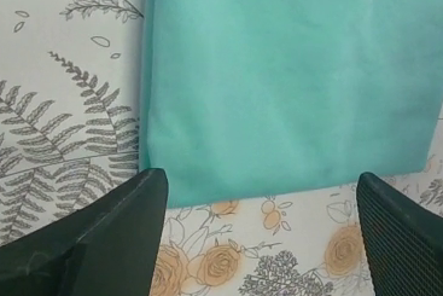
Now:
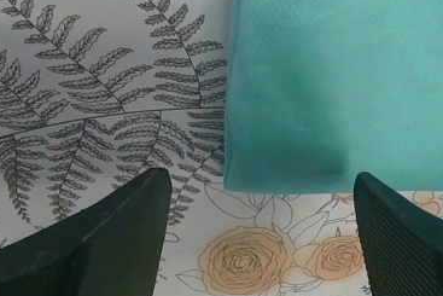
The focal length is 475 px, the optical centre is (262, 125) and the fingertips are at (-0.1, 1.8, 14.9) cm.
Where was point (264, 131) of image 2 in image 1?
[168, 157]
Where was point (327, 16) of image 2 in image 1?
[204, 79]
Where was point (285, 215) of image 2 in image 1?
[179, 232]
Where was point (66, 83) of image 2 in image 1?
[23, 142]
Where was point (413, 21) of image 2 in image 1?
[248, 81]
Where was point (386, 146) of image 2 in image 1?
[246, 162]
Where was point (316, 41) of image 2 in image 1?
[199, 94]
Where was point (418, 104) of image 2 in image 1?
[258, 132]
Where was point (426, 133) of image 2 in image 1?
[265, 152]
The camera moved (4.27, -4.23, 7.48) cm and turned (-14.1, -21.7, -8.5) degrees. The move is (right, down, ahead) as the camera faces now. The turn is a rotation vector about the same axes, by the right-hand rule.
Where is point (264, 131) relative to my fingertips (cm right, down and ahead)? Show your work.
Match in image 1: (168, 157)
Lens distortion: small
With the camera's turn undone = (168, 157) rotated by (14.1, 21.7, 8.5) degrees = (356, 37)
Parallax in y = 37 - 131 = -94 px
Pixels from centre = 37 - 125 = -88 px
Depth = (focal length · move down - pixels from centre · move ahead) / parallax = (475 · (-4.23) - (-88) · 7.48) / (-94) = (-2009.25 - (-658.24)) / (-94) = -1351.01 / (-94) = 14.4 cm
Right of the camera = (x - centre x) · depth / focal length = (264 - 262) · 14.4 / 475 = 0.1 cm
Down from the camera = (y - centre y) · depth / focal length = (131 - 125) · 14.4 / 475 = 0.2 cm
Offset = (right, down, depth) - fingertips = (0.1, 0.2, 14.4) - (-0.1, 1.8, 14.9) = (0.2, -1.6, -0.5) cm
Between the fingers? maybe
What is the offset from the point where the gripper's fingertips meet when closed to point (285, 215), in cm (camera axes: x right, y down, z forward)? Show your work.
Match in image 1: (179, 232)
Lens distortion: small
With the camera's turn undone = (179, 232) rotated by (14.1, 21.7, 8.5) degrees = (355, 113)
Parallax in y = 113 - 215 = -102 px
Pixels from centre = 113 - 125 = -12 px
Depth = (focal length · move down - pixels from centre · move ahead) / parallax = (475 · (-4.23) - (-12) · 7.48) / (-102) = (-2009.25 - (-89.76)) / (-102) = -1919.49 / (-102) = 18.8 cm
Right of the camera = (x - centre x) · depth / focal length = (285 - 262) · 18.8 / 475 = 0.9 cm
Down from the camera = (y - centre y) · depth / focal length = (215 - 125) · 18.8 / 475 = 3.6 cm
Offset = (right, down, depth) - fingertips = (0.9, 3.6, 18.8) - (-0.1, 1.8, 14.9) = (1.0, 1.8, 3.9) cm
Between the fingers? no
